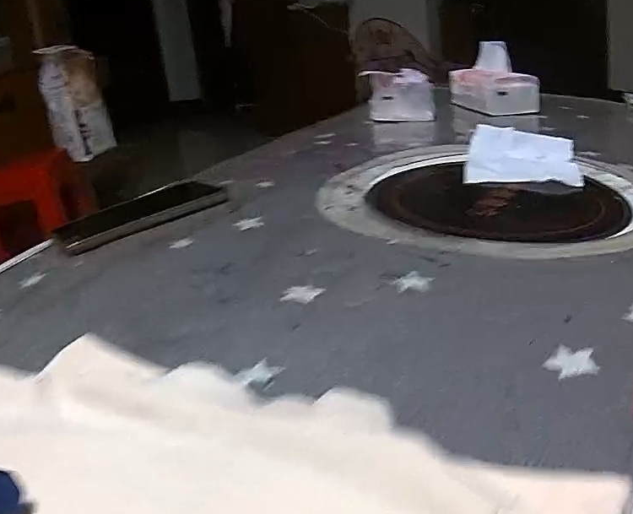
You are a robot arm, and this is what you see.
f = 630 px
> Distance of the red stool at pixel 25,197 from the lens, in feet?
About 6.3 feet.
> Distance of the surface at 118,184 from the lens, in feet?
About 8.0 feet.
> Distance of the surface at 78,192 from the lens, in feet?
About 6.8 feet.
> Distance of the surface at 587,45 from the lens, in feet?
About 14.1 feet.
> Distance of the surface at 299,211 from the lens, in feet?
About 1.8 feet.
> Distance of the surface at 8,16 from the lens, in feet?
About 7.3 feet.
